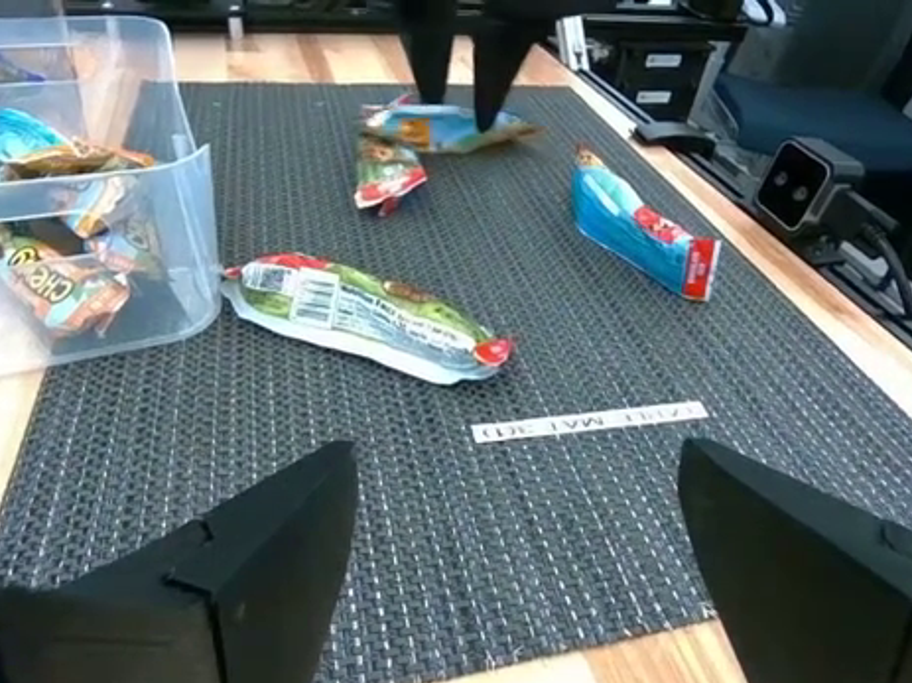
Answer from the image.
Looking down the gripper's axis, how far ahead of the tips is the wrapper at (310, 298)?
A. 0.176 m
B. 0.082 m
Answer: A.
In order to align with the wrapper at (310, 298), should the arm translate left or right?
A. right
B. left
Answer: B.
